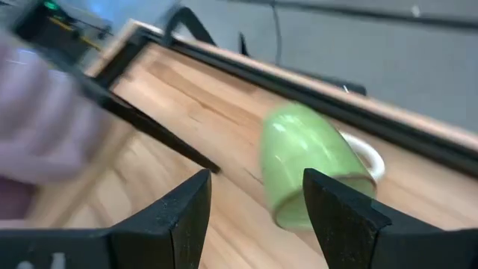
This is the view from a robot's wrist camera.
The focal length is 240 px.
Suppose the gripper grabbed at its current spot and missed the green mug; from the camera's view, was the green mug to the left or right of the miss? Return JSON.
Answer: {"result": "right"}
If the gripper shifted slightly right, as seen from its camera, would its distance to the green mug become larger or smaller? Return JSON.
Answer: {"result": "smaller"}
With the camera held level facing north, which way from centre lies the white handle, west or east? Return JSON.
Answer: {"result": "east"}
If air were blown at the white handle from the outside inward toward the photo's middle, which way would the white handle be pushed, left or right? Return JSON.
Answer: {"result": "left"}
